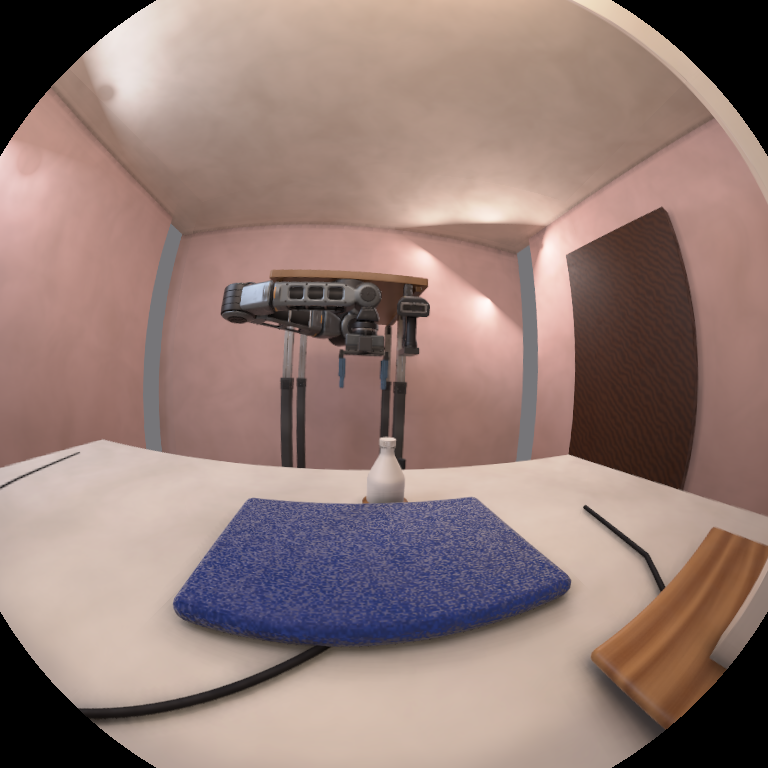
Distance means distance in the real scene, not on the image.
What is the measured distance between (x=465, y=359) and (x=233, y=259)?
2.230 m

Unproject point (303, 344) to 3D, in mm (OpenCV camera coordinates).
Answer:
(-478, -235, 1538)

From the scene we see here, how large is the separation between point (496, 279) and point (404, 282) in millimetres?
1811

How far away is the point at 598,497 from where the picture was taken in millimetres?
485

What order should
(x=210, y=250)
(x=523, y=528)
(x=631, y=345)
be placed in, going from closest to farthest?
(x=523, y=528), (x=631, y=345), (x=210, y=250)

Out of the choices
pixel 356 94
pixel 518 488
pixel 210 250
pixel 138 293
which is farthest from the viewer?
pixel 210 250

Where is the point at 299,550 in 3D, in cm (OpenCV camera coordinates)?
(-11.6, 22.8, 30.7)

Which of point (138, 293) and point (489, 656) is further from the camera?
point (138, 293)

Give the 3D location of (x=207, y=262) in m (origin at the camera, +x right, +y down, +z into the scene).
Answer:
(-1.594, -1.097, 1.893)

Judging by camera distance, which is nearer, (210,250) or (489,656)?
(489,656)

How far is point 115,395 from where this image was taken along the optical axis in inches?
47.00

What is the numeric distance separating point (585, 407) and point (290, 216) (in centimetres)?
263.5

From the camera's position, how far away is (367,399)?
2.126 meters

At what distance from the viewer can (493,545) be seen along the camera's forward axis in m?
0.325

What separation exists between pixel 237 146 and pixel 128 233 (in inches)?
38.96

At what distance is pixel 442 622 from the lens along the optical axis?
0.627 feet

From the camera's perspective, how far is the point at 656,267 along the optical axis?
2.517 ft

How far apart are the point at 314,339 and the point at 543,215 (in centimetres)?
211.1

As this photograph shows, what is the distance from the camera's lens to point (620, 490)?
491 millimetres

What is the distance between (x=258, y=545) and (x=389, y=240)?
236.5 cm

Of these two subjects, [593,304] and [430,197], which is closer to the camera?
[593,304]

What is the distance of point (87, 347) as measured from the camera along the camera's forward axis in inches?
35.39

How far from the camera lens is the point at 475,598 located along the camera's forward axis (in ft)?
0.719
